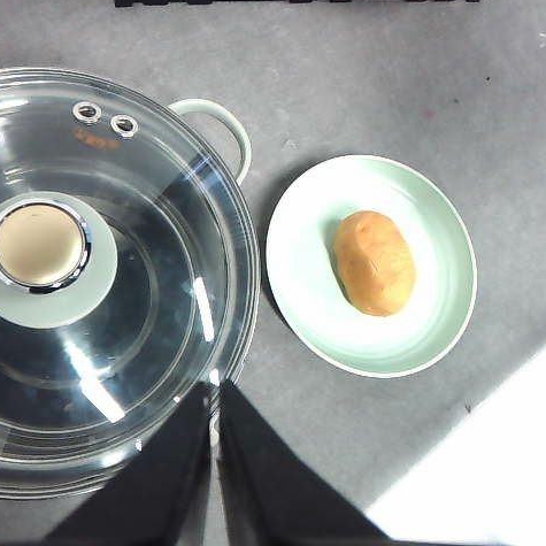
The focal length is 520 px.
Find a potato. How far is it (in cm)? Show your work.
Pixel: (376, 267)
Endpoints: (359, 211), (390, 314)
Size in the image = sqrt((390 - 359)^2 + (314 - 211)^2) = 108 px
Actual size ≈ 9.4 cm
Depth = focal length * actual size / size in the image = 520 * 9.4 / 108 = 45.3 cm
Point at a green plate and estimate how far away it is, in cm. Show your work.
Pixel: (402, 344)
Endpoints: (371, 156), (371, 376)
Size in the image = 376 - 156 = 220 px
Actual size ≈ 20.6 cm
Depth = focal length * actual size / size in the image = 520 * 20.6 / 220 = 48.7 cm
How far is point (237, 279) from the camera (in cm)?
32.8
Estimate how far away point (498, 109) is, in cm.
56.8
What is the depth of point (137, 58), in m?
0.491
